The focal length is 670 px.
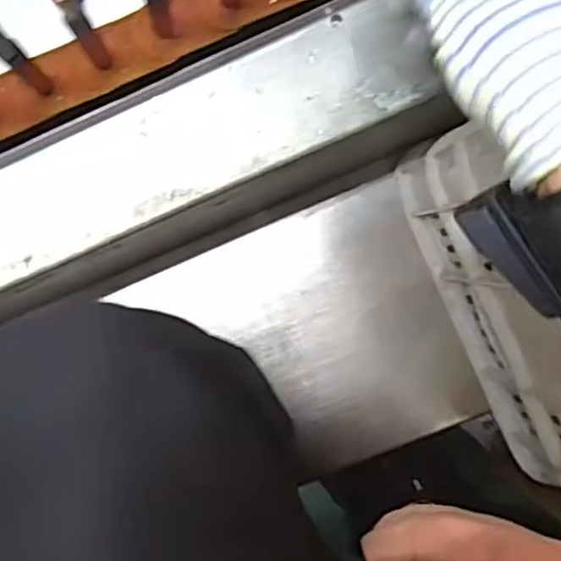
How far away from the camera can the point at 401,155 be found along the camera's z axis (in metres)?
0.674

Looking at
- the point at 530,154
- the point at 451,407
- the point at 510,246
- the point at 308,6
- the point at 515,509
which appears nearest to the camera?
the point at 530,154

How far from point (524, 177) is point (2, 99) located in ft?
1.166

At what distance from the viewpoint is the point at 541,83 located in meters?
0.312

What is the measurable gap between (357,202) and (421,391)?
0.201 m

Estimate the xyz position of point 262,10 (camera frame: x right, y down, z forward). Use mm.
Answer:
(-14, -196, 480)

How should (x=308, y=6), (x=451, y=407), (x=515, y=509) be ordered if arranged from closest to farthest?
(x=308, y=6) < (x=515, y=509) < (x=451, y=407)

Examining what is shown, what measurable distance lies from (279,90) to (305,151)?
5.0 cm

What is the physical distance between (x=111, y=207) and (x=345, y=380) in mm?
334

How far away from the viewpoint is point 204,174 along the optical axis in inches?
19.67

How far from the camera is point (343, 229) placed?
0.698 metres

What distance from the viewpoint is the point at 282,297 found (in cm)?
69.3

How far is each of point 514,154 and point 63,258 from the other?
12.68 inches

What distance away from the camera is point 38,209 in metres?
0.495

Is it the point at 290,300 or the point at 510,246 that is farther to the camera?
the point at 290,300

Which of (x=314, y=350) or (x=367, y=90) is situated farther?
(x=314, y=350)

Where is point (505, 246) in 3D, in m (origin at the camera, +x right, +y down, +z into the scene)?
(0.110, -0.018, 0.363)

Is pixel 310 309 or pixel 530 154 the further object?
pixel 310 309

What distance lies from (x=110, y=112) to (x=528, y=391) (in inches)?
16.25

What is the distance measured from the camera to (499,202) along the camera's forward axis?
357 millimetres

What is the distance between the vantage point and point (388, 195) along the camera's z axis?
0.684m

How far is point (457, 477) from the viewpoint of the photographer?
77.4 cm

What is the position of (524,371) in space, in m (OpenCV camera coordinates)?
(0.196, 0.073, 0.601)
